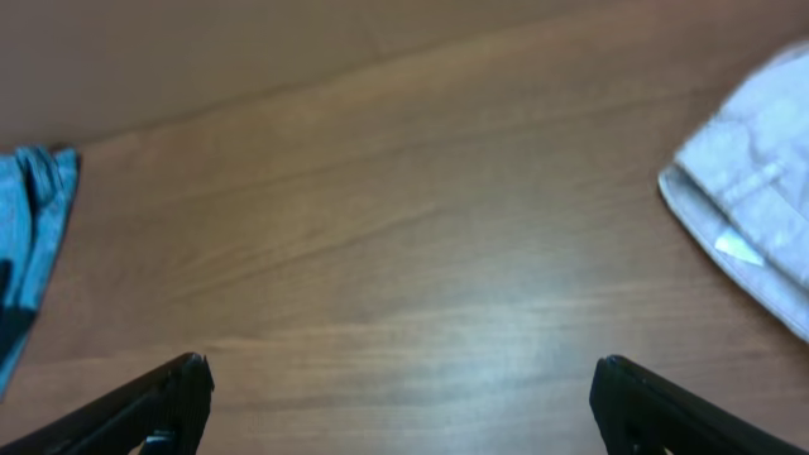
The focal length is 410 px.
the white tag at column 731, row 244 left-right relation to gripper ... right
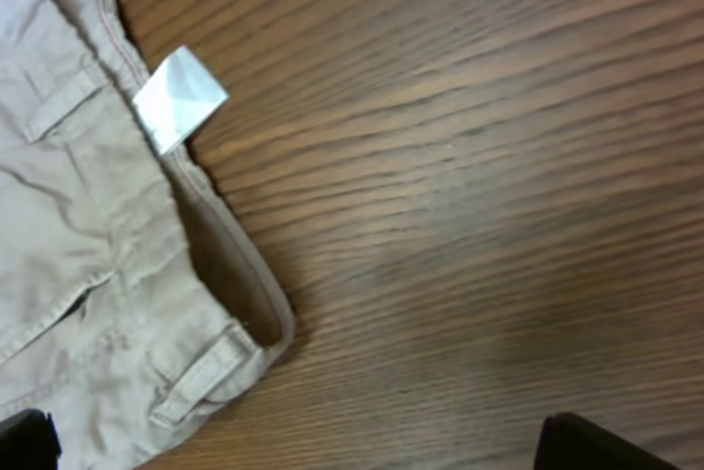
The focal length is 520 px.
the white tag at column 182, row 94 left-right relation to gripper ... left
